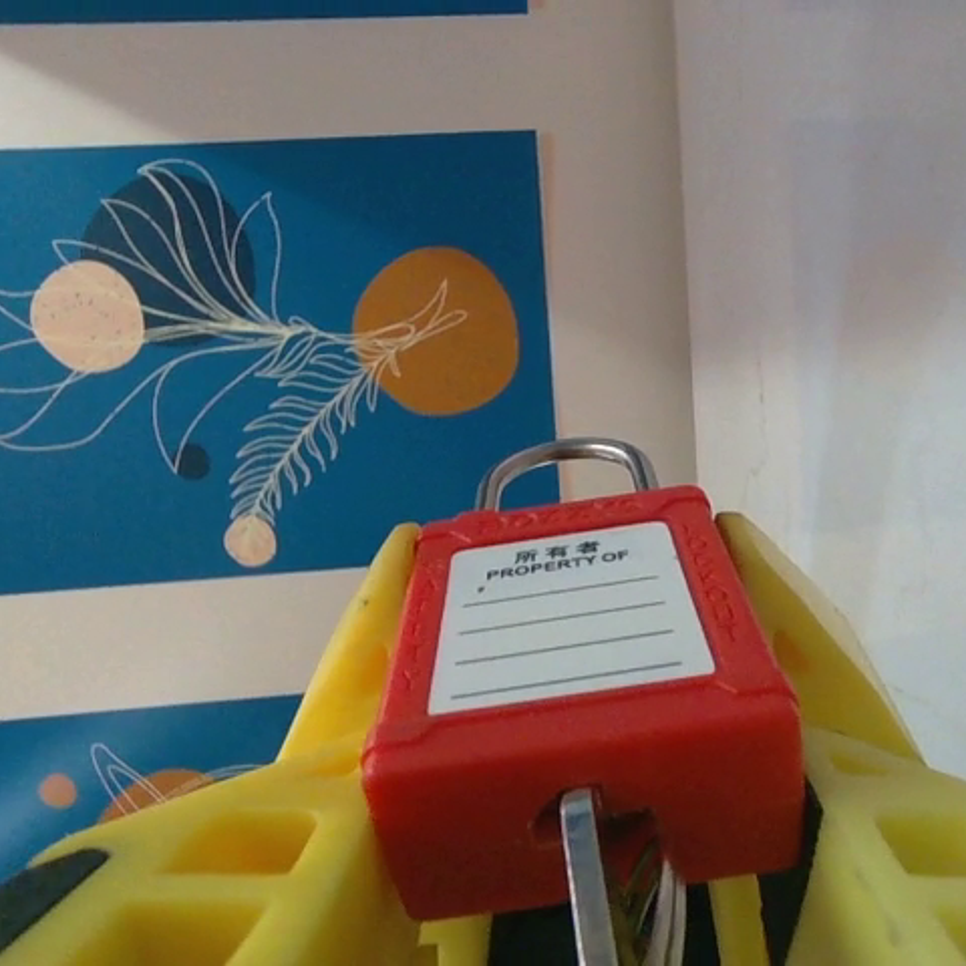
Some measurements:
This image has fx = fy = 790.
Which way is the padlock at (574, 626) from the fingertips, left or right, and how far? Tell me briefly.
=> Just about 0.3 cm to the left.
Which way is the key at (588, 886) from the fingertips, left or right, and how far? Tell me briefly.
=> Just about 0.1 cm to the left.
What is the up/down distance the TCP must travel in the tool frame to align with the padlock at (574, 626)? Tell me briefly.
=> 2.4 cm up.
